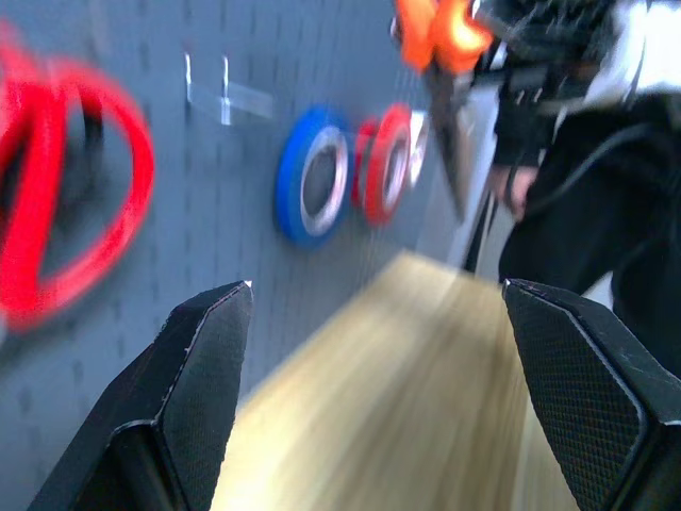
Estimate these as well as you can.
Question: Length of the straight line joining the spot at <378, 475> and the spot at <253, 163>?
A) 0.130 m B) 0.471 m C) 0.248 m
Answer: C

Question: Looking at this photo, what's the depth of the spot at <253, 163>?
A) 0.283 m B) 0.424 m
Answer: A

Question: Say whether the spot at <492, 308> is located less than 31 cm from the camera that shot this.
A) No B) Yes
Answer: A

